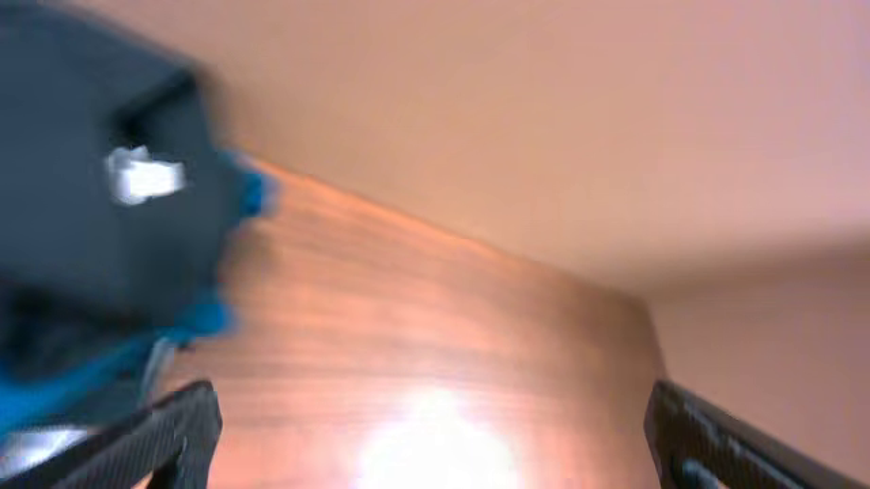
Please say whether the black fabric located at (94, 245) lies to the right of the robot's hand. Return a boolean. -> false
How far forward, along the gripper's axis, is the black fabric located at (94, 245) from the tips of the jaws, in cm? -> 9.0 cm forward.
